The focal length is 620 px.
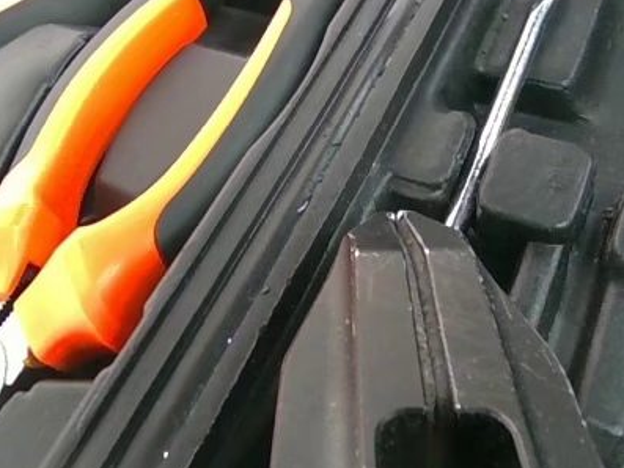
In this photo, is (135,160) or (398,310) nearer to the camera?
(398,310)

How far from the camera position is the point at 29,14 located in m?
0.147

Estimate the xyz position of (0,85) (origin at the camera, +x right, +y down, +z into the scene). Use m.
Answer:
(-0.067, -0.032, 0.135)

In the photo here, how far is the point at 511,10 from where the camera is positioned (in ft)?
0.437

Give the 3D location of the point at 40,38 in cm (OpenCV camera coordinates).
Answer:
(-6.3, -4.5, 14.4)

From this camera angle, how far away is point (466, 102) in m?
0.124

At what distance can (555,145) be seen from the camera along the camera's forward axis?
4.11 inches

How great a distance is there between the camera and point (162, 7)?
5.53 inches

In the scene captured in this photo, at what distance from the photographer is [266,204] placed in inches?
4.05

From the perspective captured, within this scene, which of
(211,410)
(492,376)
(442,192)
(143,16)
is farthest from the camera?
(143,16)

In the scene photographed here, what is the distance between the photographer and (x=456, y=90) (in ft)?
0.397

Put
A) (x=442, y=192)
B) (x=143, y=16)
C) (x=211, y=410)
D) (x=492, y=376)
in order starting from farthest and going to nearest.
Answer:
(x=143, y=16) > (x=442, y=192) > (x=211, y=410) > (x=492, y=376)

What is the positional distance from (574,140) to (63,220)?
0.332 ft

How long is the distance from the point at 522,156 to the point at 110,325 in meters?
0.073

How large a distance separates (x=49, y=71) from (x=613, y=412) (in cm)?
12.6

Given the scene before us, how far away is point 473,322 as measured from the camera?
0.067 m

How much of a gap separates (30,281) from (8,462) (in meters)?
0.033

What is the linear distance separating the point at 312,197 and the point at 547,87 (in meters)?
0.058

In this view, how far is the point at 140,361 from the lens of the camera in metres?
0.094

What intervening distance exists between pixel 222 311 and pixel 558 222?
0.055 meters

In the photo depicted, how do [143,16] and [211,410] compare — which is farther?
[143,16]

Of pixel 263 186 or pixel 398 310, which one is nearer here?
pixel 398 310

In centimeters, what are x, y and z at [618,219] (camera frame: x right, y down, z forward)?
(4.9, -0.2, 9.6)
